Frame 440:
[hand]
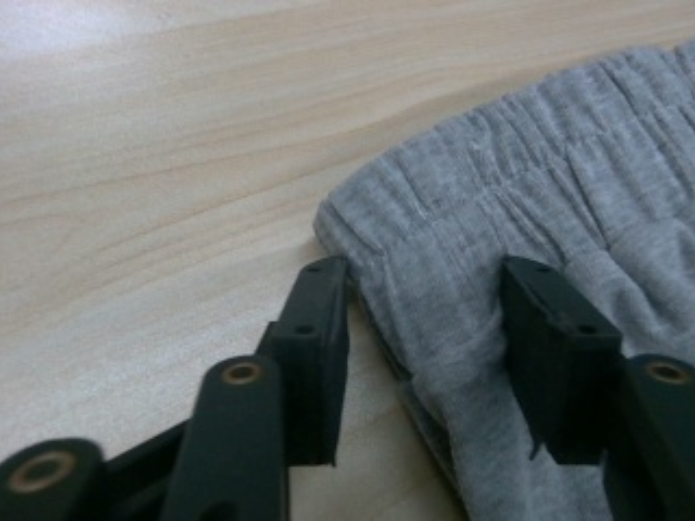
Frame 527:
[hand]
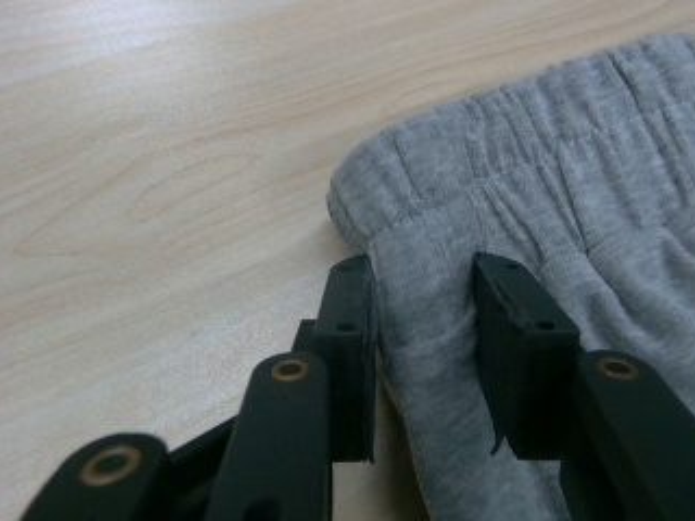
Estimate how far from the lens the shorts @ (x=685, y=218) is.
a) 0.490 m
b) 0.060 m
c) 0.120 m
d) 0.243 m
c
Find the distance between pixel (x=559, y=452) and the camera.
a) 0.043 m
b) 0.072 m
b
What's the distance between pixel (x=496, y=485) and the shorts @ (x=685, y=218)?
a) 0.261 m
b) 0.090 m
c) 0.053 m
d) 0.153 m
b
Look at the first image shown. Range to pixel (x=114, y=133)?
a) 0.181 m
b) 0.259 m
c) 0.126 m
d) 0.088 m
c
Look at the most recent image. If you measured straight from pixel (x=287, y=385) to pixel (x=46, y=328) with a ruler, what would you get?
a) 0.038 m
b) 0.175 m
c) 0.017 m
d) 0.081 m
d
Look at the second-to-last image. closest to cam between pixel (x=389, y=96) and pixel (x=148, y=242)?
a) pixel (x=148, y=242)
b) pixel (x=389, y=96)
a
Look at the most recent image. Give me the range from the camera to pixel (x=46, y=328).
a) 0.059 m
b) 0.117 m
b
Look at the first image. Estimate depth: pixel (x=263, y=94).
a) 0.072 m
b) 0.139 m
b
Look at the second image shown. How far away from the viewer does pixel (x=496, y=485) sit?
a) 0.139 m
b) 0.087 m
b
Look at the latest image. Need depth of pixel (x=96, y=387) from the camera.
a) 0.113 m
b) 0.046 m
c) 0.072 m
a
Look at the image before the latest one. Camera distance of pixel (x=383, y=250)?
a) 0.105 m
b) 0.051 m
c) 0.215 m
a
